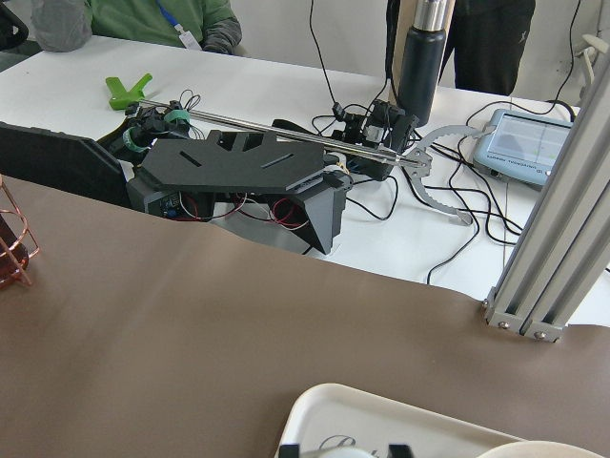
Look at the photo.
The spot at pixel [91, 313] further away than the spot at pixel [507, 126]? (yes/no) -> no
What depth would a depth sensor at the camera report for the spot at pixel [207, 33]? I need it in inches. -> around 56.8 inches
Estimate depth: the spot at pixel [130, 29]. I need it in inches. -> around 51.2 inches
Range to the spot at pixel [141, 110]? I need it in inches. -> around 29.9 inches
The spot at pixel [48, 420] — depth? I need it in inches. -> around 14.4 inches
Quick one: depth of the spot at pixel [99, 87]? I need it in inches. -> around 40.6 inches
